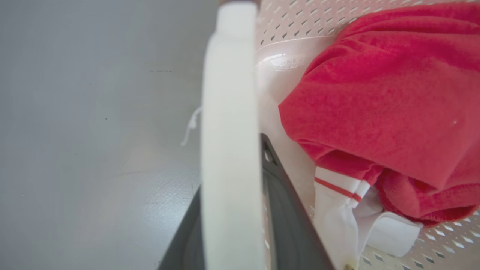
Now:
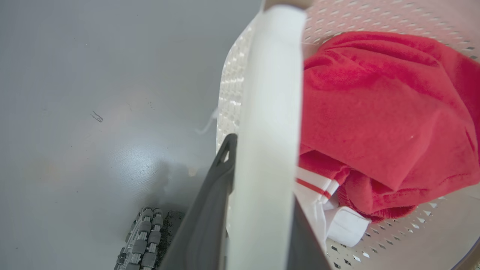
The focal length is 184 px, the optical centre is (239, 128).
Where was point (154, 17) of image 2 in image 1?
[156, 87]
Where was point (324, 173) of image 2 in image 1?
moved
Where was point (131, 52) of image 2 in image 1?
[121, 157]
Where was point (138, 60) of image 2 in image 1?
[137, 168]
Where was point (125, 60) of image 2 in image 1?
[114, 173]
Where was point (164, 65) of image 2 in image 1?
[183, 167]
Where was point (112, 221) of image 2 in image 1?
out of view
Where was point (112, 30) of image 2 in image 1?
[83, 125]
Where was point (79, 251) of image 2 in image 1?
out of view
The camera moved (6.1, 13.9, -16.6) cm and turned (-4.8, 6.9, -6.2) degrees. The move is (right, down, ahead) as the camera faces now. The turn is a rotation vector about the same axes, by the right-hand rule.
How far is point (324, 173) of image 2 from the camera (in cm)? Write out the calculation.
Same point in image 1: it moved, so can't triangulate
Estimated depth: about 13.6 cm
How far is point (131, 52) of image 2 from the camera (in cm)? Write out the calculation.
Same point in image 1: (121, 157)
Lens distortion: small
With the camera's turn undone = (121, 157) rotated by (4.8, -6.9, 6.2) degrees = (86, 128)
Shift in y = 128 - 52 = 76 px
Pixels from centre = 128 - 128 = 0 px
Depth = (focal length * move down - pixels from centre * move ahead) / shift = (184 * 13.9 - 0 * (-16.6)) / 76 = (2557.6 - 0) / 76 = 2557.6 / 76 = 33.7 cm
